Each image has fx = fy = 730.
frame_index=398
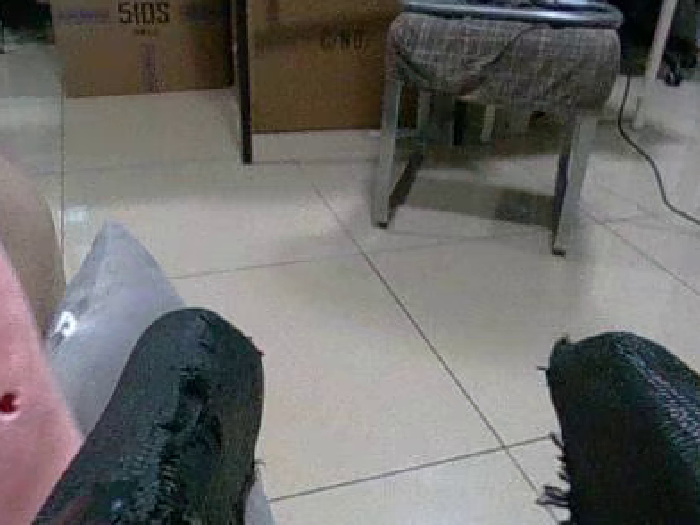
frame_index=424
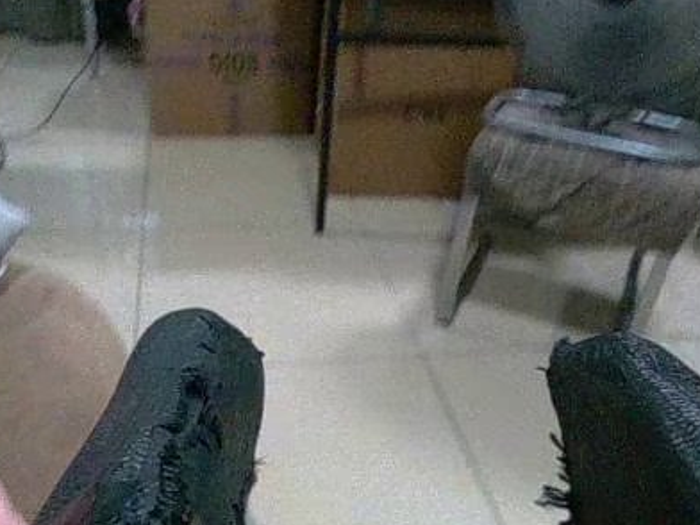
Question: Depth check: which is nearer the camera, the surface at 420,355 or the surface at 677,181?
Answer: surface at 677,181

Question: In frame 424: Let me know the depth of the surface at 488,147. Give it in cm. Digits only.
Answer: 126.9

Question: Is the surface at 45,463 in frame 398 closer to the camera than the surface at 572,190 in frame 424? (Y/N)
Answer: Y.

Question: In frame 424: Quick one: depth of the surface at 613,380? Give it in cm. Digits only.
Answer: 8.2

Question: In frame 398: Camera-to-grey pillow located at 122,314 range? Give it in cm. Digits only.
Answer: 53.1

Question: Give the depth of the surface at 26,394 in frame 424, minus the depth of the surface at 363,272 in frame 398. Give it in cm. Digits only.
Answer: -62.2

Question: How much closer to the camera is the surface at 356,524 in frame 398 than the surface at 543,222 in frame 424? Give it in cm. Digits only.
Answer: 43.8

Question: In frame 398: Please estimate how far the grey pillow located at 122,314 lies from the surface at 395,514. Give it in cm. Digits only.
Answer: 45.8

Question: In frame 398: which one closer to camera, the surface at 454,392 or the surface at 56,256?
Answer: surface at 56,256

